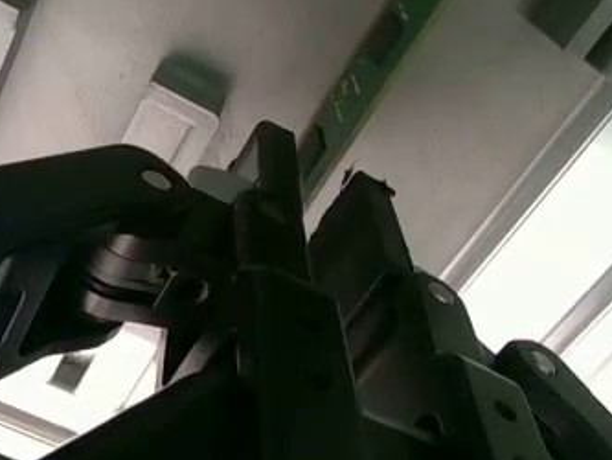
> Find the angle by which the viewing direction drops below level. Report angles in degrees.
60
